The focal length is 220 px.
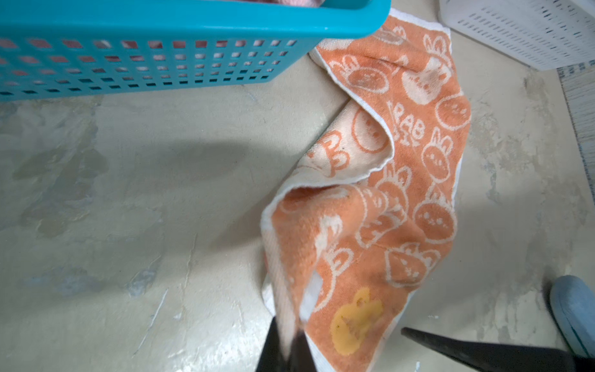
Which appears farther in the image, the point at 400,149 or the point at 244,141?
the point at 400,149

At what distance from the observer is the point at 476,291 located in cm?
28.0

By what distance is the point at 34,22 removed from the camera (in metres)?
0.059

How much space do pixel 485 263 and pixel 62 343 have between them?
41.8 cm

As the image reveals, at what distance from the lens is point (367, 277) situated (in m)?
0.213

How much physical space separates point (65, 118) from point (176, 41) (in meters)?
0.109

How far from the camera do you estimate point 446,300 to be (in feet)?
0.847

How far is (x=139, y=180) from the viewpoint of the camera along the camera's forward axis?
0.152 meters

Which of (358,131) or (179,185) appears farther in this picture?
(358,131)

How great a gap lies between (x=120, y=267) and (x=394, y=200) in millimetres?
237

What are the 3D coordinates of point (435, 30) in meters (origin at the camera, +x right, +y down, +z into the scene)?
(0.199, -0.210, 0.317)

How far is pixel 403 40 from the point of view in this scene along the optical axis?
250 mm

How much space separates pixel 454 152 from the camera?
29.4cm

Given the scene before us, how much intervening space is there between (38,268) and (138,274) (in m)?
0.054

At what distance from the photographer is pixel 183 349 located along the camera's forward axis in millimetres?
151

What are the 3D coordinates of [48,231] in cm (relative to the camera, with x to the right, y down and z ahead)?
(-15.8, 2.7, 12.9)

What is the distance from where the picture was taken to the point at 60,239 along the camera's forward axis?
13.1 cm

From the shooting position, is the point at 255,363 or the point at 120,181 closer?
the point at 120,181

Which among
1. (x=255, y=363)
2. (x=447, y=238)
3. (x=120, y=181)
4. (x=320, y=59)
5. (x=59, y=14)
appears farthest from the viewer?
(x=447, y=238)

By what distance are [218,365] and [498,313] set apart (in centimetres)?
33.8

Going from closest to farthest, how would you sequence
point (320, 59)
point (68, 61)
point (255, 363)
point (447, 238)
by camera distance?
point (68, 61) → point (255, 363) → point (320, 59) → point (447, 238)

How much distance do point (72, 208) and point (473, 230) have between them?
0.410 metres

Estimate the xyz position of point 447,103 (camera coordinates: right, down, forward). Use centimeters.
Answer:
(19.0, -9.8, 28.2)
